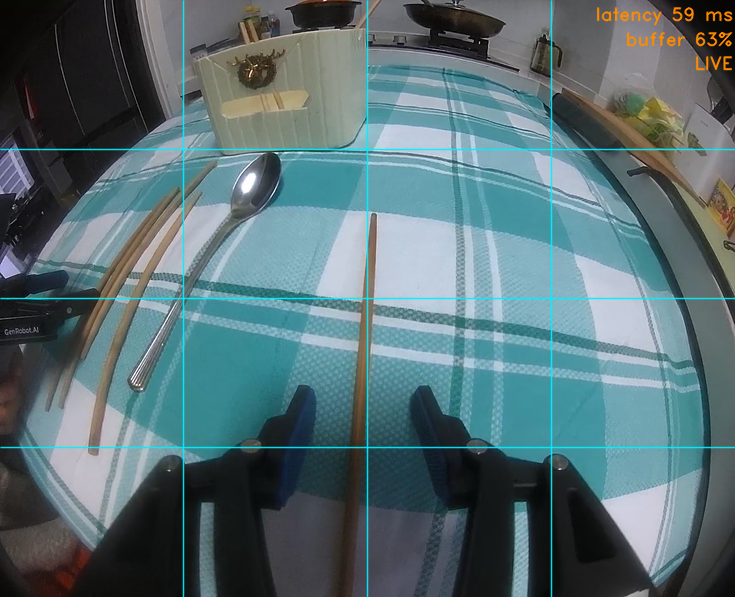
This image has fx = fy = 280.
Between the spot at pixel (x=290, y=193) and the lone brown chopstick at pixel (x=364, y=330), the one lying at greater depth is the spot at pixel (x=290, y=193).
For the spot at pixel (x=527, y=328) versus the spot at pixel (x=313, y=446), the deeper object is the spot at pixel (x=527, y=328).
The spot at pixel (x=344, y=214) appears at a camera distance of seven inches.
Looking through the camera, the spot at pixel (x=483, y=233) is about seven inches away.
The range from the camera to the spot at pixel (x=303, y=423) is four inches.
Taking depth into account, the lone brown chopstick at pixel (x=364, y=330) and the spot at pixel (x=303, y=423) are two inches apart.
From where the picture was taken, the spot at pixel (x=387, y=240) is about seven inches away.
